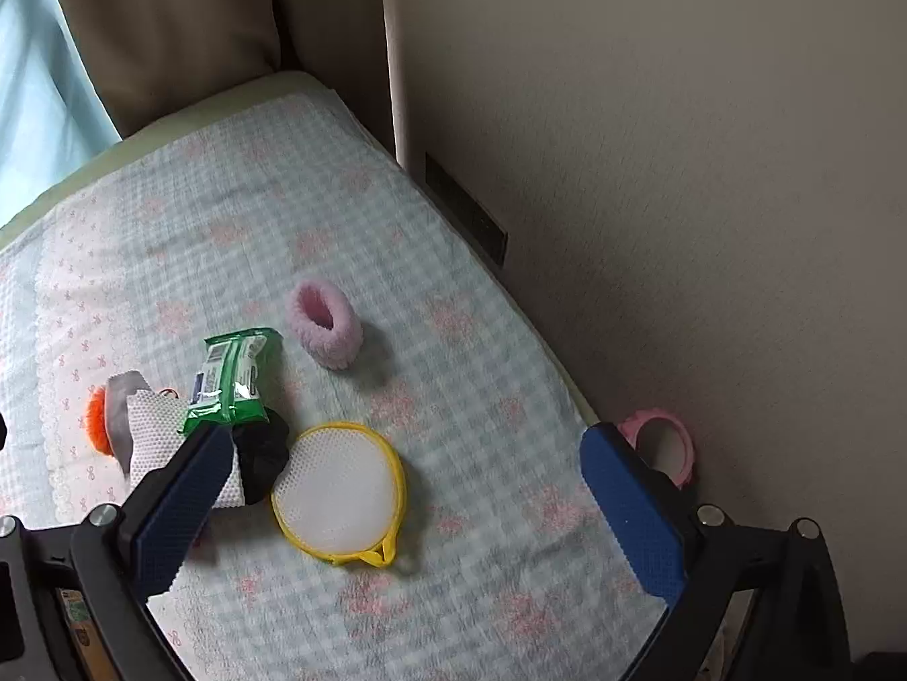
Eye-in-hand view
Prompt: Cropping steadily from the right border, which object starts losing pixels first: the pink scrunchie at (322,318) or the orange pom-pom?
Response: the pink scrunchie

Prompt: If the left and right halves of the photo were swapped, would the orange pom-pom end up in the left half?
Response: no

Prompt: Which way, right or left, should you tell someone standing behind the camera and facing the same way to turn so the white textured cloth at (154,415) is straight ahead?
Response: left

